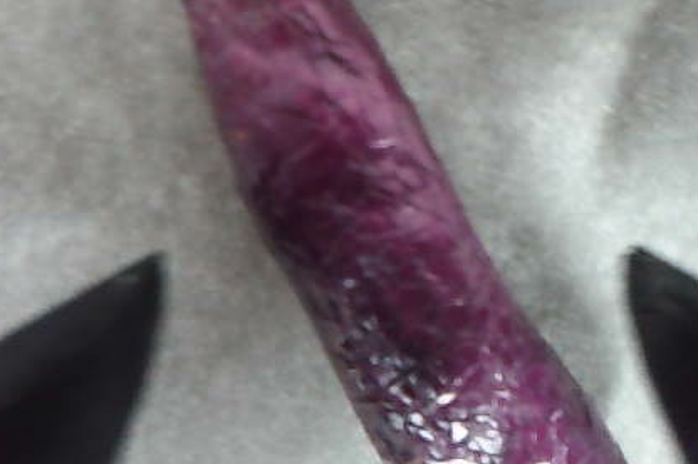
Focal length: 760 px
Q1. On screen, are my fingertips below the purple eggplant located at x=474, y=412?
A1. no

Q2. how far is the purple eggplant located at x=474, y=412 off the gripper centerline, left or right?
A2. 0.013 meters to the right

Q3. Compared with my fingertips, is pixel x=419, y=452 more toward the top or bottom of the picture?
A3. bottom

